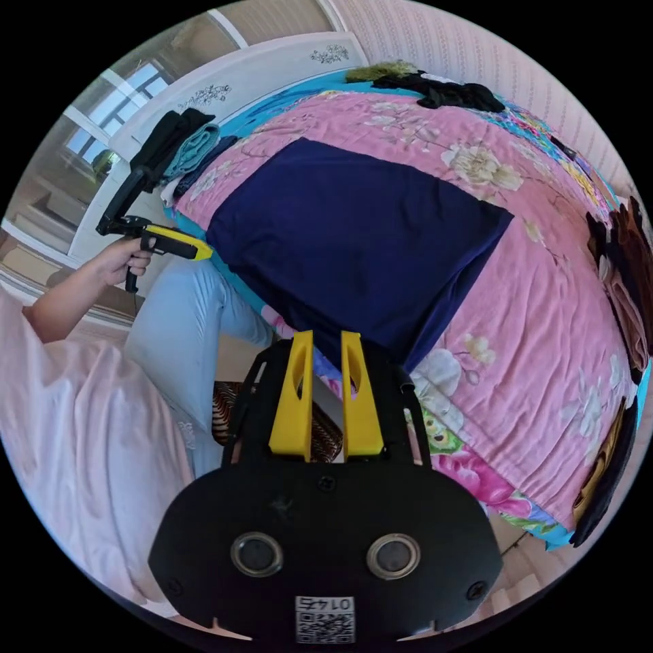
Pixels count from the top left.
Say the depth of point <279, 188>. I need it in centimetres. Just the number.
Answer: 26.3
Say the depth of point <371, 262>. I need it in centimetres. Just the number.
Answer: 20.1
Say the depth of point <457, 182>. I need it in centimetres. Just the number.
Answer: 20.0
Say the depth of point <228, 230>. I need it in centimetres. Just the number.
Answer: 29.0
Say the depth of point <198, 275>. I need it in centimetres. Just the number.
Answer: 32.4
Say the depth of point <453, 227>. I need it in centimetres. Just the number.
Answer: 17.7
